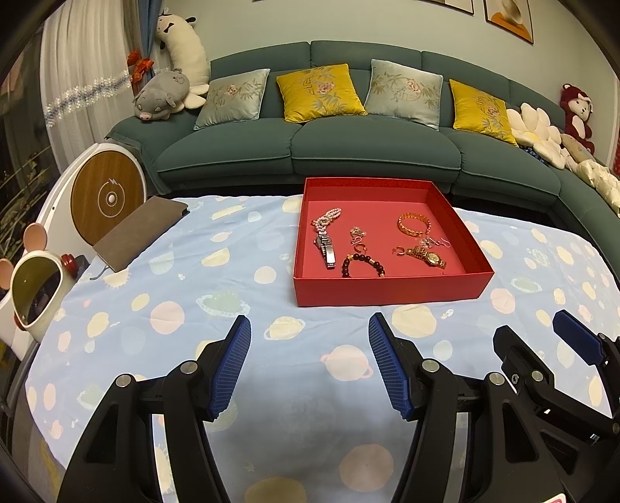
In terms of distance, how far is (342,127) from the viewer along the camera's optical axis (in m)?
0.92

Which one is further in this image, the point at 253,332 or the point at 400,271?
the point at 400,271

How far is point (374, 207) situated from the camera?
0.42m

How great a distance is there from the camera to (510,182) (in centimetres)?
74.6

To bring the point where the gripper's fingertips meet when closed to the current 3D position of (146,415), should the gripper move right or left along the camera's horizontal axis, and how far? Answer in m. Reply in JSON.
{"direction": "left", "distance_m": 0.058}

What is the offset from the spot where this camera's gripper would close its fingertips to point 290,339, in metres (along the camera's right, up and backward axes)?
(-0.021, -0.049, -0.114)

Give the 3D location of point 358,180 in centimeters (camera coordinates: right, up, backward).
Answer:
(8.4, 14.3, -40.7)

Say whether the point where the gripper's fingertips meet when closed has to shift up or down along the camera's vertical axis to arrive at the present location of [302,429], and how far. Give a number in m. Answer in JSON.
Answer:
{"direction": "down", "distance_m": 0.115}

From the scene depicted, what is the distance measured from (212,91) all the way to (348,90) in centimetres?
81.1

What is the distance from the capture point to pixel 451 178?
84.7cm

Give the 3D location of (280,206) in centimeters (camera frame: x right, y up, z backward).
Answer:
(-5.7, 9.9, -43.1)

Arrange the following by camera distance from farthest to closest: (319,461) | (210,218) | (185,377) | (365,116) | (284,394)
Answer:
(365,116) > (210,218) > (284,394) > (319,461) > (185,377)

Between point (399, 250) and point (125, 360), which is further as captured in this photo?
point (399, 250)

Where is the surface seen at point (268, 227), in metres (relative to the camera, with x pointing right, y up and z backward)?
(-0.070, 0.053, -0.389)

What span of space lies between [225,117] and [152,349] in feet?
4.19

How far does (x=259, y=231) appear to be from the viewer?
0.38 meters

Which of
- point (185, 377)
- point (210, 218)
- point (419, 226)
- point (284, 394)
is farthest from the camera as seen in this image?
point (210, 218)

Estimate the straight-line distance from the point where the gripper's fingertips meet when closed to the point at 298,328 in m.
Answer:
0.13

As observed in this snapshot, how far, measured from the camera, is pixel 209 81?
48.42 inches

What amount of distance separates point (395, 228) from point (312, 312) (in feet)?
0.67

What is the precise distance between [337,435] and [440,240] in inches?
12.46

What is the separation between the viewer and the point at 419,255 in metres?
0.32

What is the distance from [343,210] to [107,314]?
43.3 centimetres

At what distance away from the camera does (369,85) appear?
42.30 inches

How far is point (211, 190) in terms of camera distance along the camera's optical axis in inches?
44.44

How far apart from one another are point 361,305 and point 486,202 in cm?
109.7
